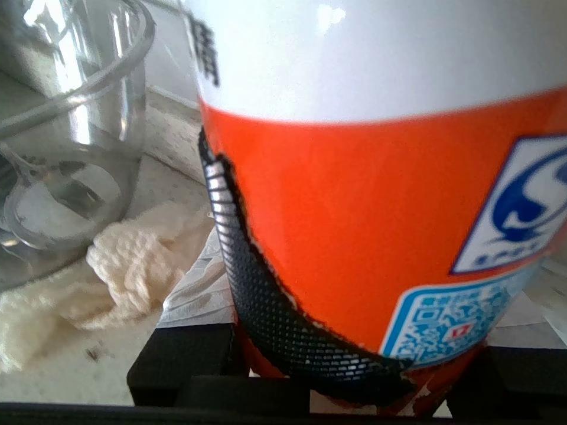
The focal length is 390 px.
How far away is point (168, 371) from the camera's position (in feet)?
0.25

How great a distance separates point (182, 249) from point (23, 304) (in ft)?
0.22

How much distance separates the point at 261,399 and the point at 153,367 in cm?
2.5

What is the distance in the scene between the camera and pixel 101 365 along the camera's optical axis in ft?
0.53

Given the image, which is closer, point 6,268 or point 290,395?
point 290,395

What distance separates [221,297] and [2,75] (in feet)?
1.08

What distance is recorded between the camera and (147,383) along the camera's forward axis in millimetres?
75

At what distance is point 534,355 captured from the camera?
7.7 cm

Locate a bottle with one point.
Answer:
(398, 177)

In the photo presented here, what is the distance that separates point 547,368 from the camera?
2.90 inches

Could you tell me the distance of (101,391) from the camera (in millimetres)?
155

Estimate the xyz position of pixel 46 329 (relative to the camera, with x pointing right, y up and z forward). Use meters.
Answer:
(-0.098, -0.049, 0.163)

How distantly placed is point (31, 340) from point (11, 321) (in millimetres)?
11

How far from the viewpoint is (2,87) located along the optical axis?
1.014ft

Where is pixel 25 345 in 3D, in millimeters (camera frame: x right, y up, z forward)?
(-104, -54, 158)

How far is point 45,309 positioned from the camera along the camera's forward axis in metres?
0.16

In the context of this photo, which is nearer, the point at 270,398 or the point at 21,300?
the point at 270,398

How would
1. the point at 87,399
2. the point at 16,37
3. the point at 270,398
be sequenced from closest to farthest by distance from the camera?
the point at 270,398 → the point at 87,399 → the point at 16,37

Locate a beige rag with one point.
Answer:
(103, 278)
